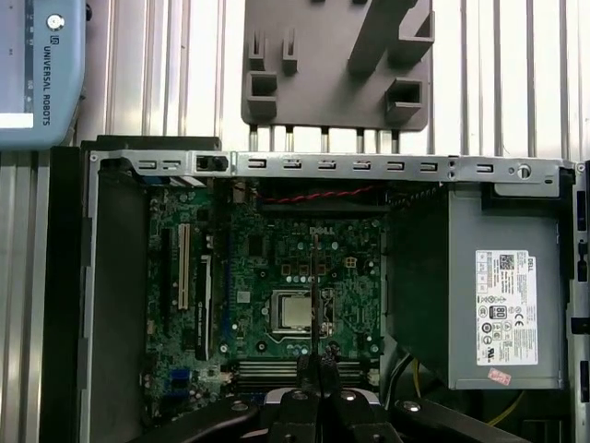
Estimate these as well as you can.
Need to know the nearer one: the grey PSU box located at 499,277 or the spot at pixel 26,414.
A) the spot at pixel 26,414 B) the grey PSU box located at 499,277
B
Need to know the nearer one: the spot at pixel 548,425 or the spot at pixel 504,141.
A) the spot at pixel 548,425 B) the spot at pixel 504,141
A
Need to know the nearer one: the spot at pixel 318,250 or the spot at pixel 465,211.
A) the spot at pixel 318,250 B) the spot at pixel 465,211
B
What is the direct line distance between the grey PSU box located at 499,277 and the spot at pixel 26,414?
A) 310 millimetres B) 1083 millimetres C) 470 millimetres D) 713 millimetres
C
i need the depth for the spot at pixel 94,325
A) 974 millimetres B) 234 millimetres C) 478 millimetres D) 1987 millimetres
B
